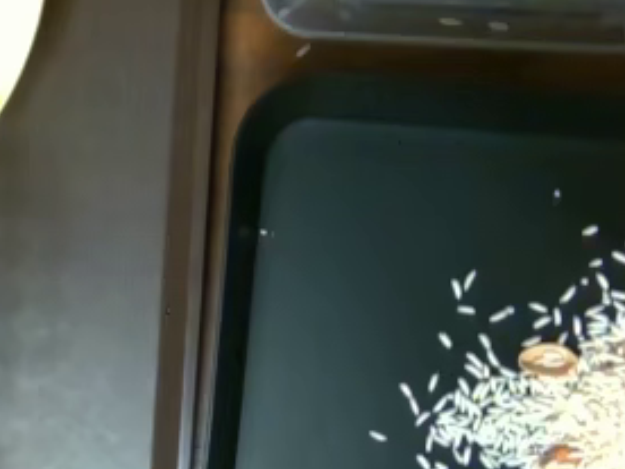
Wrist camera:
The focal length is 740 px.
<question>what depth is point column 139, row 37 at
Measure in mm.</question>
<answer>248 millimeters</answer>
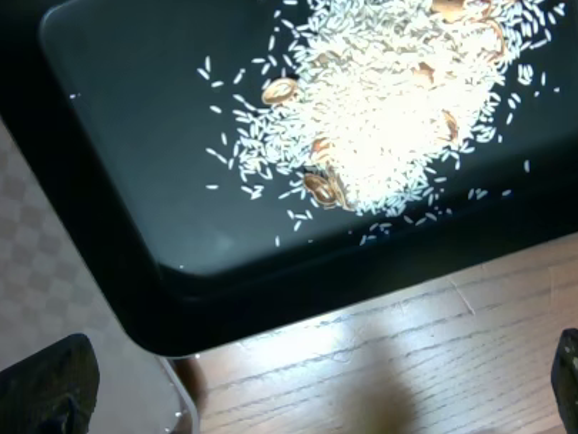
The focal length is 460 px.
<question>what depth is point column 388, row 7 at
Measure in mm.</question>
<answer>210 millimeters</answer>
